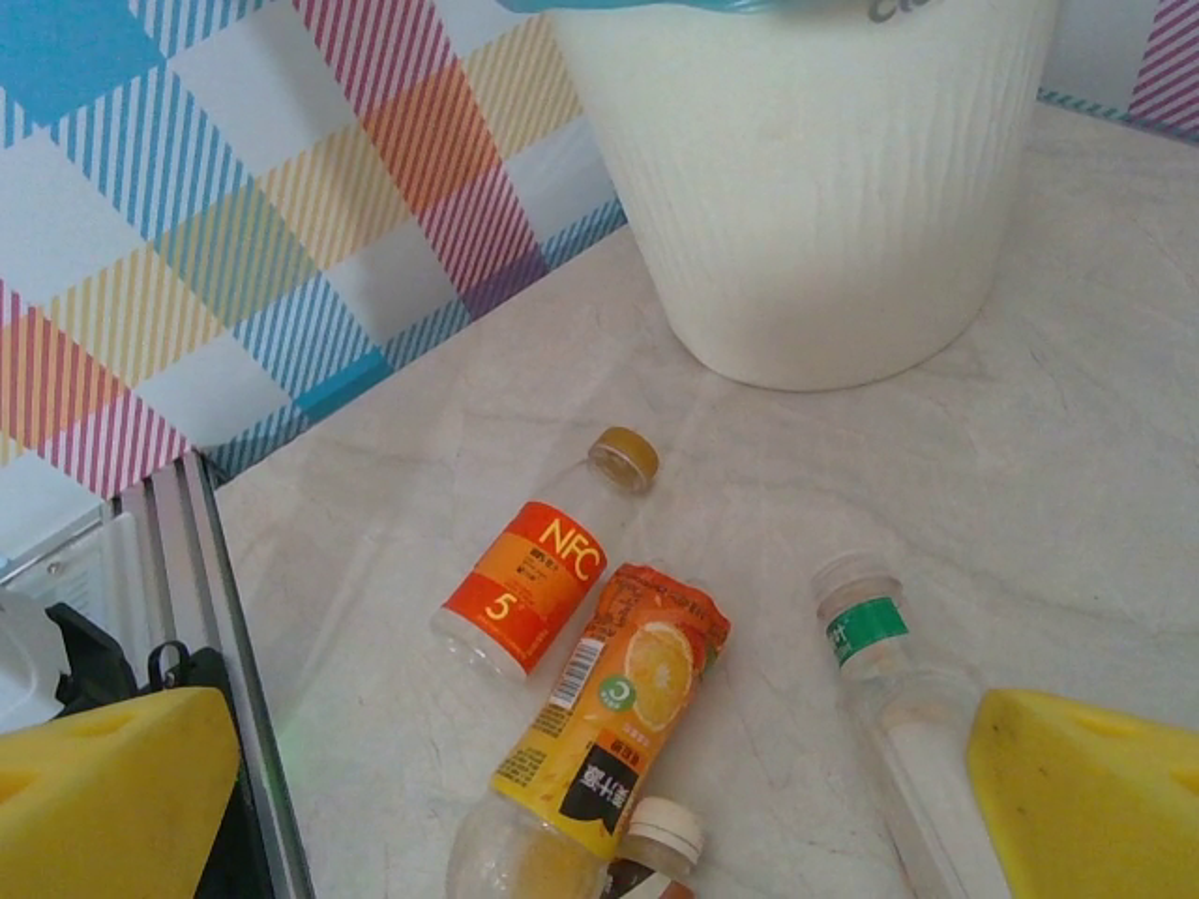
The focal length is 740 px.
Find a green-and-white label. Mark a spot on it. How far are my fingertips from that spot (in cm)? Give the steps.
Where the fingertips would meet: pixel (602, 729), depth: about 9.3 cm
Green-and-white label: pixel (872, 618), depth: about 31.7 cm
Forward = object depth - fingertip depth = 31.7 - 9.3 = 22.4 cm
Right of the fingertips: about 12.0 cm
Down from the fingertips: about 3.7 cm
Total distance = sqrt(forward^2 + right^2 + down^2) = sqrt(22.4^2 + 12.0^2 + 3.7^2) = 25.7 cm
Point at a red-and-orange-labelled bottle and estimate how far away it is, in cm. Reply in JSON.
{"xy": [521, 590], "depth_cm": 36.9}
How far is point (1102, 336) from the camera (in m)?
0.424
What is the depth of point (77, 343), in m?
0.534
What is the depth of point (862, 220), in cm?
35.1
